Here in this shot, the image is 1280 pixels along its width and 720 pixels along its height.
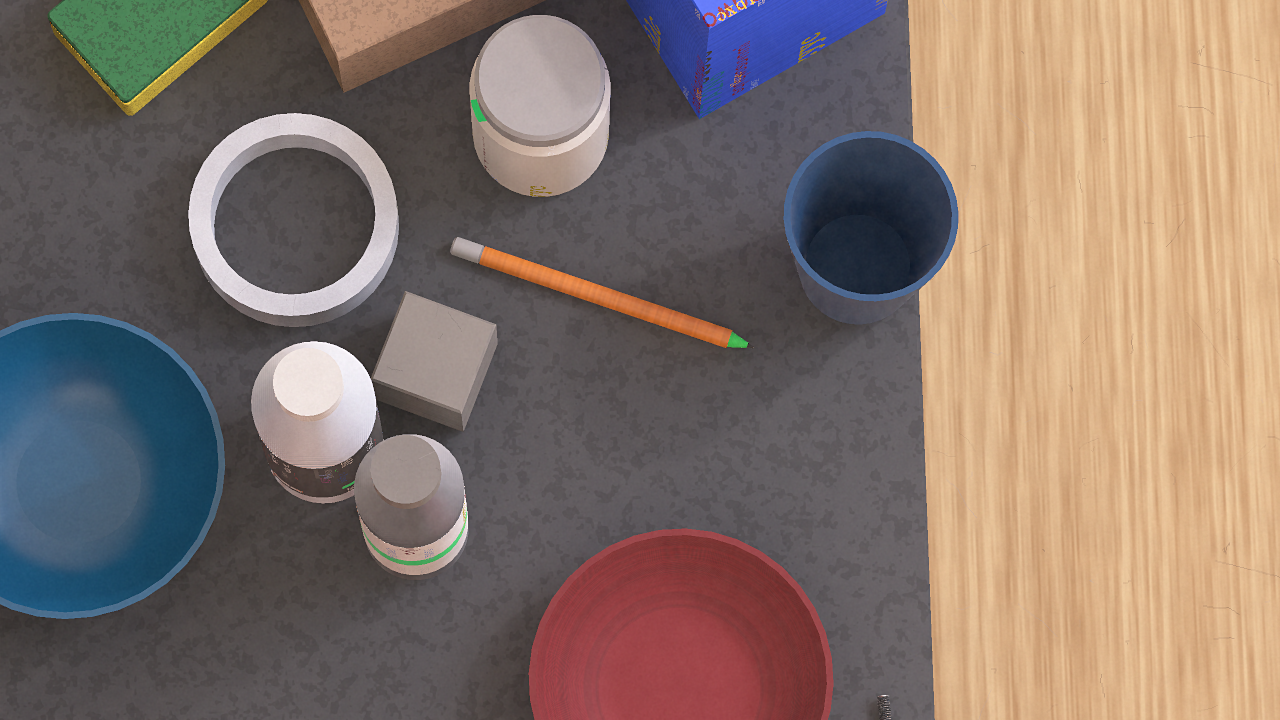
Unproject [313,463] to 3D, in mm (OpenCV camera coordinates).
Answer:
(-143, 45, 2056)

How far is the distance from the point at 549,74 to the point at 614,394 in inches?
6.44

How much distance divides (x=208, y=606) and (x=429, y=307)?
0.171m

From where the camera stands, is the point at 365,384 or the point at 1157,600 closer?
the point at 365,384

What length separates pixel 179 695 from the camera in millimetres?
2133

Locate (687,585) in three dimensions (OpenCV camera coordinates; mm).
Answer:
(22, 103, 2137)

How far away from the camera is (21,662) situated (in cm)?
213.5

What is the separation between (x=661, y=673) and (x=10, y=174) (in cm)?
38.3

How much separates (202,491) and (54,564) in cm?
7.8

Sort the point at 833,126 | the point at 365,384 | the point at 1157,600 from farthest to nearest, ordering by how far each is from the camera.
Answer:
the point at 1157,600 → the point at 833,126 → the point at 365,384

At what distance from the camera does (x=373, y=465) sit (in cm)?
200.7

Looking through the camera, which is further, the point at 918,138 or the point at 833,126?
the point at 918,138

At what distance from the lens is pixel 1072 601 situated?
289.5cm

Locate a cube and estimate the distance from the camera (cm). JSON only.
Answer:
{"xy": [434, 361], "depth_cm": 212.2}

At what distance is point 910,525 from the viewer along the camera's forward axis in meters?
2.155

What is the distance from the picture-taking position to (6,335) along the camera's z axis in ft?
6.958

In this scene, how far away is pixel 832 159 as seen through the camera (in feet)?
6.898

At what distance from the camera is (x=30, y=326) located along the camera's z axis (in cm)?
212.2
